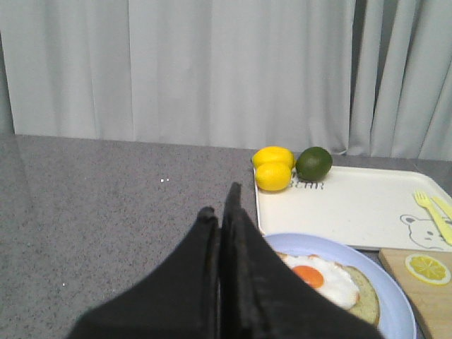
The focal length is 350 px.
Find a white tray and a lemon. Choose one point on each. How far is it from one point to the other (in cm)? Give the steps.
White tray: at (364, 208), depth ≈ 63.8 cm
Lemon: at (273, 176), depth ≈ 64.7 cm
Difference across the image ≈ 17.5 cm
Depth difference = 64.7 - 63.8 = 0.9 cm
Distance = √(difference across the image² + depth difference²) = √(17.5² + 0.9²) = 17.5 cm
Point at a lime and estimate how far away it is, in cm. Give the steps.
Pixel: (314, 162)
Edges: (303, 178), (323, 148)
Size in the image = √((323 - 303)² + (178 - 148)²) = 36 px
True size ≈ 7.4 cm
Distance from the camera = focal length × true size / size in the image = 350 × 7.4 / 36 = 71.9 cm
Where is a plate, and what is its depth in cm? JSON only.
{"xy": [397, 324], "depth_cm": 39.9}
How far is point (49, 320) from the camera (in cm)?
39.8
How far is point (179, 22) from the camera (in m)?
0.730
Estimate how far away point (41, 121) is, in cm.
84.0
